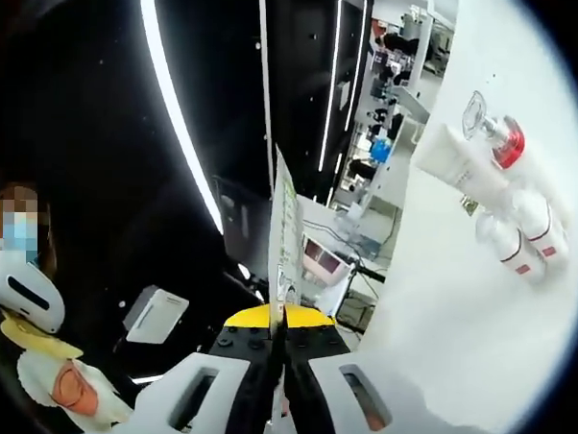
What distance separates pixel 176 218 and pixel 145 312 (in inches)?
53.49

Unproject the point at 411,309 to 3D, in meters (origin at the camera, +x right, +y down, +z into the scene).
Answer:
(0.282, 0.210, 0.369)

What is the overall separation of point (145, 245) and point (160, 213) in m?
0.45

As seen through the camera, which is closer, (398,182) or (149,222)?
(149,222)

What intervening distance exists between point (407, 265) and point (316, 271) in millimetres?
551

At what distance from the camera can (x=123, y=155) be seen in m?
1.41

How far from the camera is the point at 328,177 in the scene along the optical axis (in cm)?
611.2

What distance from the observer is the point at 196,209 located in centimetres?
258.9

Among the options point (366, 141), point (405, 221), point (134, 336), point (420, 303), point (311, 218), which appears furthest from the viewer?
point (366, 141)

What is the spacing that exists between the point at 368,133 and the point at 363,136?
0.566ft

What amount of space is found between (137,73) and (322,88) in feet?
12.80

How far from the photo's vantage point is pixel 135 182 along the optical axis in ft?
5.43

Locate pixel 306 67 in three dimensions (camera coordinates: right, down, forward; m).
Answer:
(0.385, -2.893, 3.168)

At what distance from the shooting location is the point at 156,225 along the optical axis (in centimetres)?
210.6

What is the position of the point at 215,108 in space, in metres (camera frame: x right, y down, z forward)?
(-0.905, -1.373, 2.173)

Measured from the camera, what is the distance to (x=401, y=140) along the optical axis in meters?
2.29

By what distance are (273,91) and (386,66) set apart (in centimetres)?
292.1

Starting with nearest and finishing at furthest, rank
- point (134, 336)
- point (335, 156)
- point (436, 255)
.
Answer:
point (436, 255), point (134, 336), point (335, 156)

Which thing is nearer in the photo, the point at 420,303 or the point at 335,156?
the point at 420,303

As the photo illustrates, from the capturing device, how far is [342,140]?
565.0cm

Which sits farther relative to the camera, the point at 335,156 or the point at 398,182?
the point at 335,156

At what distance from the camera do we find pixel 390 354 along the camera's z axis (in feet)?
1.09

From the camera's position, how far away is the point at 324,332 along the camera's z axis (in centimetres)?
8.1
